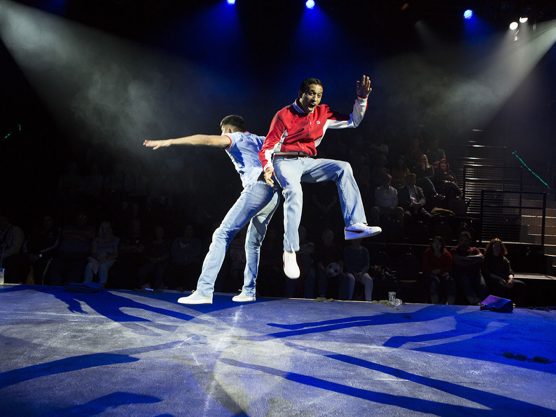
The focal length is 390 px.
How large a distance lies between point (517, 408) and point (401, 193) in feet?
17.2

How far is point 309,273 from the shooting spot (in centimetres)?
501

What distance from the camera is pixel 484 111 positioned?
33.3 feet

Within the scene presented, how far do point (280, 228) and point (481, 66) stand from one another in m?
6.69

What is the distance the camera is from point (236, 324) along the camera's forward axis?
269 centimetres

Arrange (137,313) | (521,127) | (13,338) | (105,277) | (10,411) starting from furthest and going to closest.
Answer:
(521,127), (105,277), (137,313), (13,338), (10,411)

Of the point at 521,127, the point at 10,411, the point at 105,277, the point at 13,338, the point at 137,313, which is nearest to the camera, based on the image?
the point at 10,411

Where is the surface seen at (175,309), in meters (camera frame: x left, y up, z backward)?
(0.82, -0.81, -3.14)

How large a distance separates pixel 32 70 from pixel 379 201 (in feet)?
21.3

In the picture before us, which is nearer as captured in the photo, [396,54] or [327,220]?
[327,220]

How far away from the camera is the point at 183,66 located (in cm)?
722

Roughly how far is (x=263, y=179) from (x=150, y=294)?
1.55 metres

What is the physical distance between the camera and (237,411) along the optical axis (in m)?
1.40

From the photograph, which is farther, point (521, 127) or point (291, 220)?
point (521, 127)

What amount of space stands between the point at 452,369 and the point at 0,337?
234 cm

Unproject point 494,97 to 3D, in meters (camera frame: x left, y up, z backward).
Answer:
(-5.48, 2.82, -9.98)

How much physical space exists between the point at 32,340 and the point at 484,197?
29.1 feet

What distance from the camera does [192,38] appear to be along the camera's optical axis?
23.8 feet

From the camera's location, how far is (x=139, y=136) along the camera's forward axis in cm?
715

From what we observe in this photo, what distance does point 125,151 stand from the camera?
23.5 ft

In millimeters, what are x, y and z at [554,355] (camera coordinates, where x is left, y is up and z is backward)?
(-1564, -834, -2235)

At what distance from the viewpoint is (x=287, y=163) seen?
3407mm

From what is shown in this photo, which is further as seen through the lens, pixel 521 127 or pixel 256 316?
pixel 521 127
